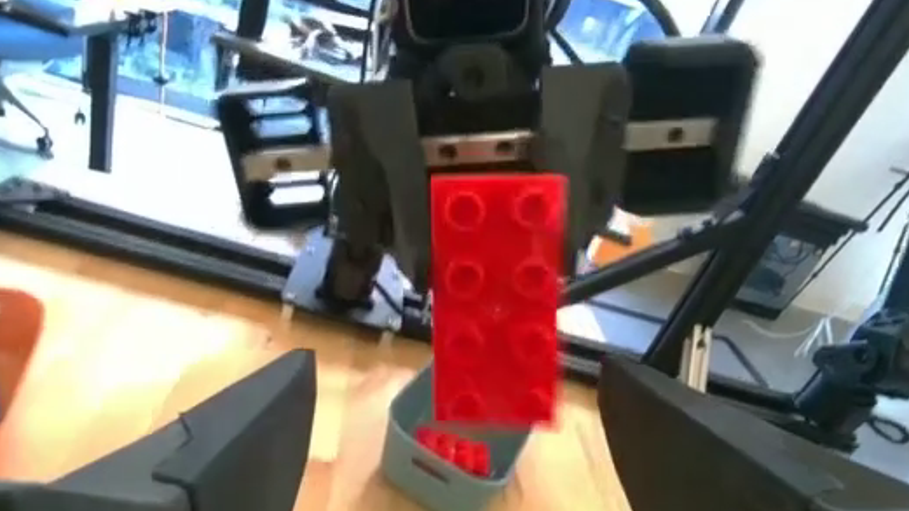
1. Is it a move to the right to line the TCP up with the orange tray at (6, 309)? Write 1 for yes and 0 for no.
0
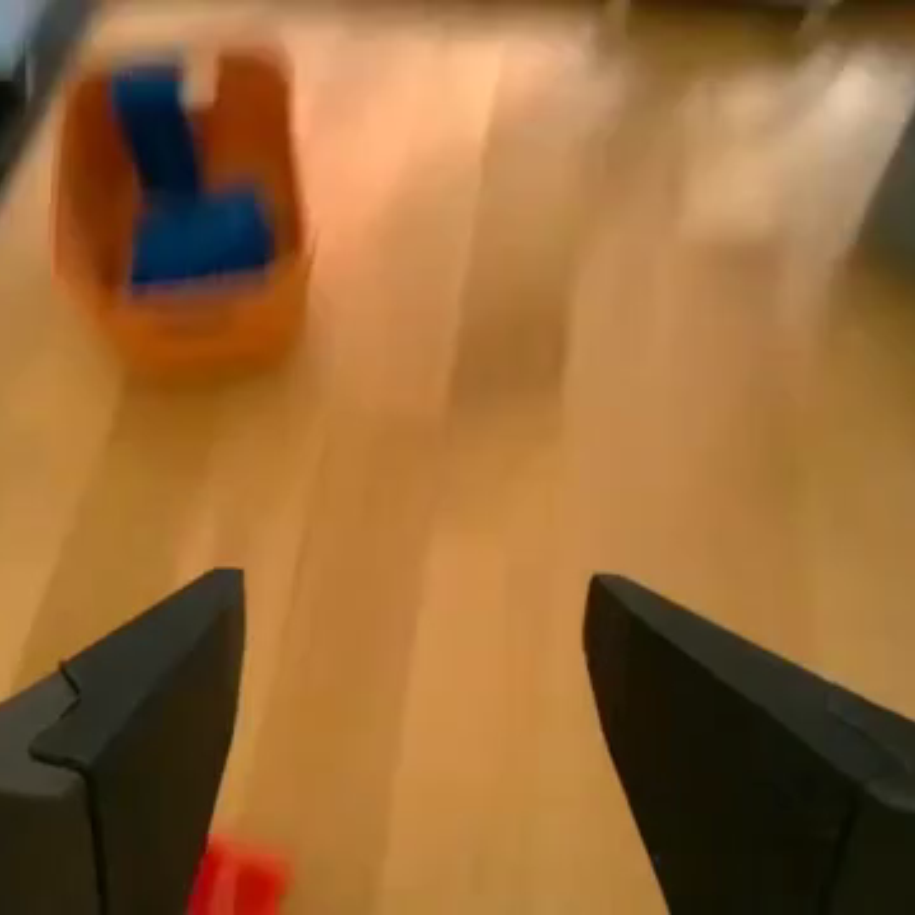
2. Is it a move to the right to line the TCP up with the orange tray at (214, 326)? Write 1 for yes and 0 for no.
0
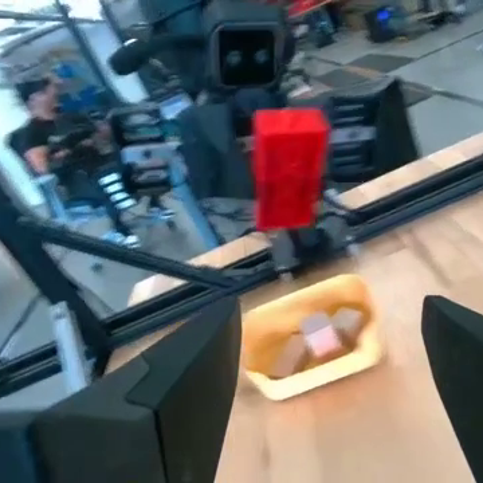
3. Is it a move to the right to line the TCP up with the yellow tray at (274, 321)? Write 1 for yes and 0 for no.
0
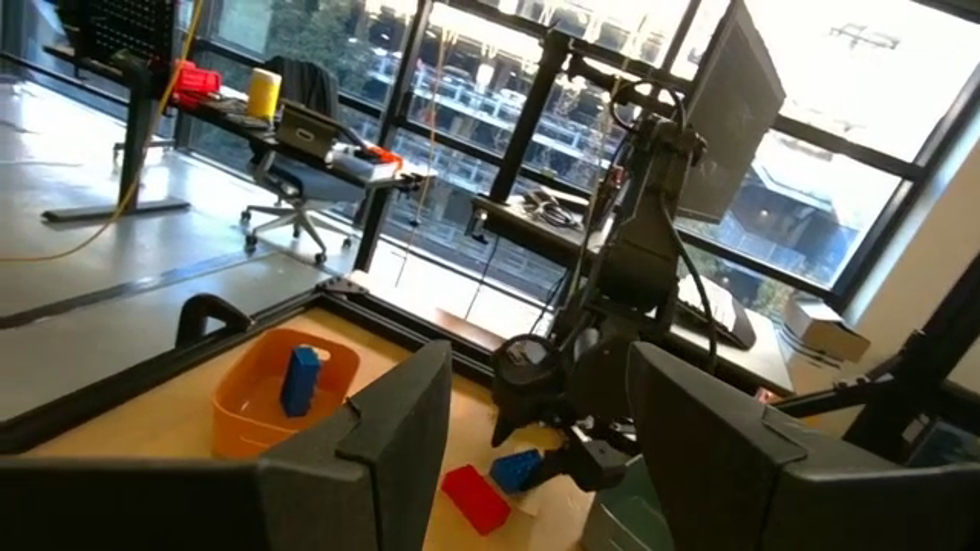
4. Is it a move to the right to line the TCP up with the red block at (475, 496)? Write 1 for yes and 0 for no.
0
